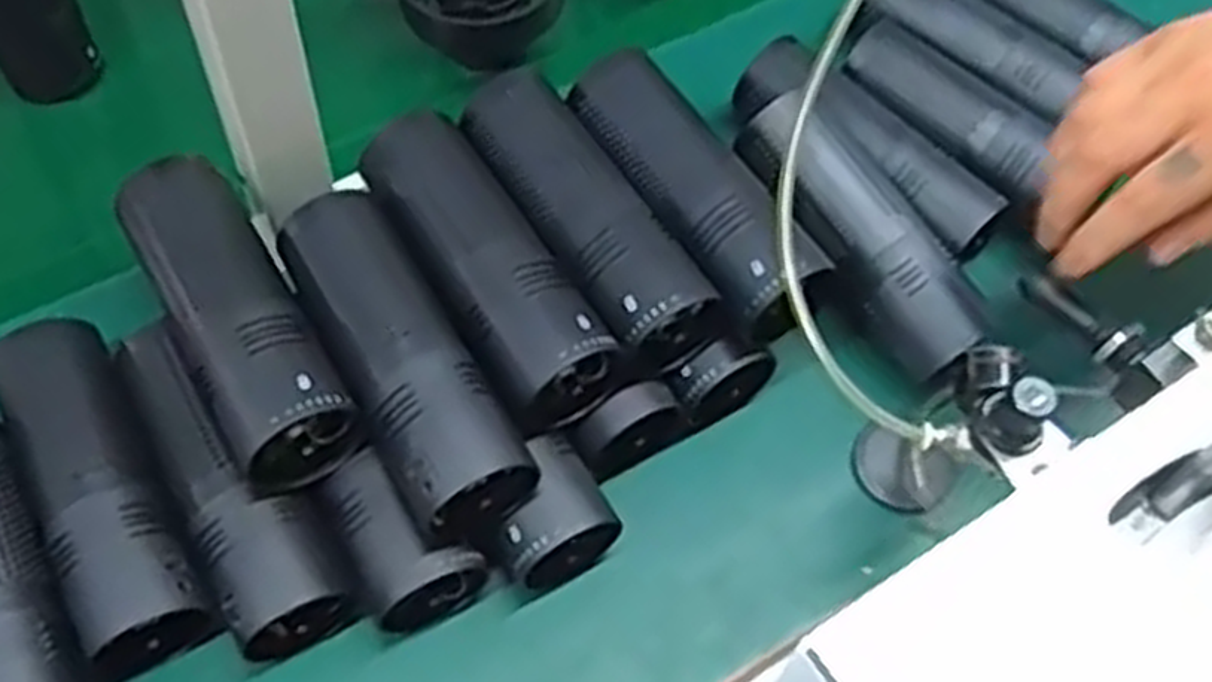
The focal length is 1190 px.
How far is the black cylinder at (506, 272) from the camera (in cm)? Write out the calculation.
Edges: (394, 122), (587, 411)
Physical size ≈ 16.3 cm
Size in the image = √((587 - 394)² + (411 - 122)²) = 348 px
Depth = focal length × physical size / size in the image = 1190 × 16.3 / 348 = 55.7 cm
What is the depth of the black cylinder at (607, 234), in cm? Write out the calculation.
Edges: (483, 85), (693, 347)
Physical size ≈ 16.2 cm
Size in the image = √((693 - 483)² + (347 - 85)²) = 336 px
Depth = focal length × physical size / size in the image = 1190 × 16.2 / 336 = 57.4 cm
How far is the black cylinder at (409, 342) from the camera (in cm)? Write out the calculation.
Edges: (309, 202), (490, 517)
Physical size ≈ 16.1 cm
Size in the image = √((490 - 309)² + (517 - 202)²) = 363 px
Depth = focal length × physical size / size in the image = 1190 × 16.1 / 363 = 52.8 cm
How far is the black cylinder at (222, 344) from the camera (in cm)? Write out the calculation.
Edges: (149, 166), (316, 474)
Physical size ≈ 15.8 cm
Size in the image = √((316 - 149)² + (474 - 166)²) = 350 px
Depth = focal length × physical size / size in the image = 1190 × 15.8 / 350 = 53.7 cm
